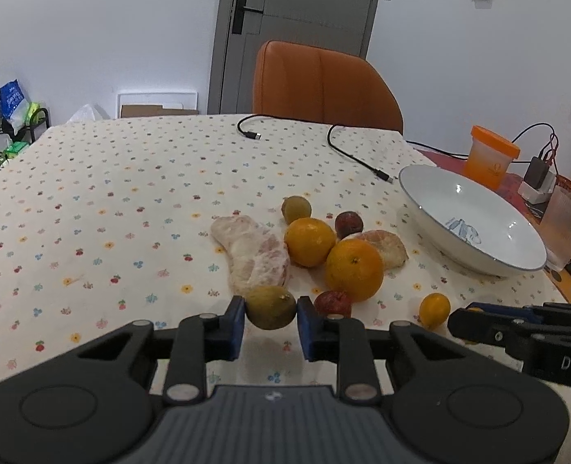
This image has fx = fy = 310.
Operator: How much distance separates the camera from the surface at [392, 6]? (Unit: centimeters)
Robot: 121.6 cm
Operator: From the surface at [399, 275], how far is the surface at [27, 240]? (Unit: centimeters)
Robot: 31.2 cm
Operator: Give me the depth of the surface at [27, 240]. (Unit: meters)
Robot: 0.185 m
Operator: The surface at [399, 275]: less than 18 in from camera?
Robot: yes
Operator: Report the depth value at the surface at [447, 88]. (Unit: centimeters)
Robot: 100.4 cm
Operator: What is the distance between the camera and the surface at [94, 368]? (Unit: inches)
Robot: 2.3 in
